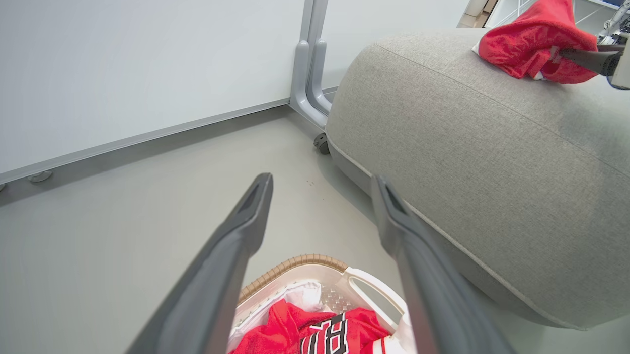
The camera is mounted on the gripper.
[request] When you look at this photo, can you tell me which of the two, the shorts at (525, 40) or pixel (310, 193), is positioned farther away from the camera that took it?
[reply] pixel (310, 193)
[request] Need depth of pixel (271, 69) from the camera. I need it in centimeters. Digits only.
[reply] 61.6
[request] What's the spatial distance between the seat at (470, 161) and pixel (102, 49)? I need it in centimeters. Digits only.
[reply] 58.3
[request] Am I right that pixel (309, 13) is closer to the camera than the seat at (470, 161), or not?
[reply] no
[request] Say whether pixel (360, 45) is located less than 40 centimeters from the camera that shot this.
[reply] no
